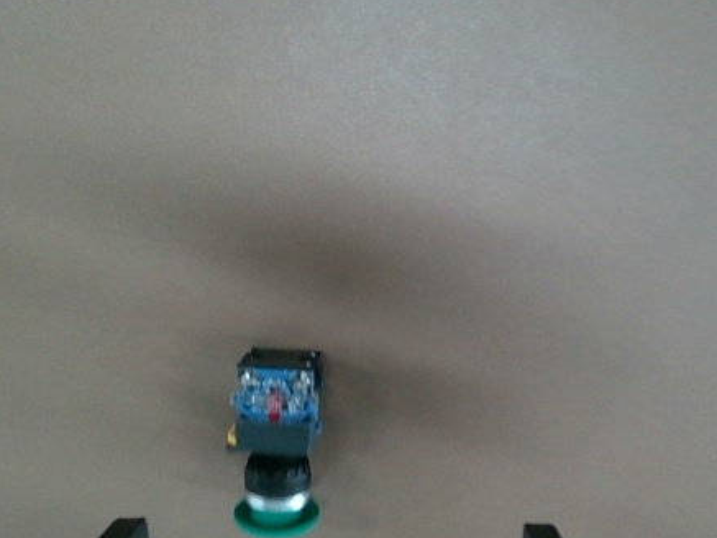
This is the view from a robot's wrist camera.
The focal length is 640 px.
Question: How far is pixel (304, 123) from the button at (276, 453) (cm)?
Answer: 13.9cm or so.

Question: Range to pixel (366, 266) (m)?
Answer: Pixel (366, 266) sits about 0.280m away.

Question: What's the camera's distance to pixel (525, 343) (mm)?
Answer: It's 282mm away.

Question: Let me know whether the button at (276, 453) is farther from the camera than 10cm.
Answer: Yes.

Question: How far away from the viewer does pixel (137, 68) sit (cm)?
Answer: Its depth is about 26.9cm.

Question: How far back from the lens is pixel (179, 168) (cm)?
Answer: 27.6cm or so.

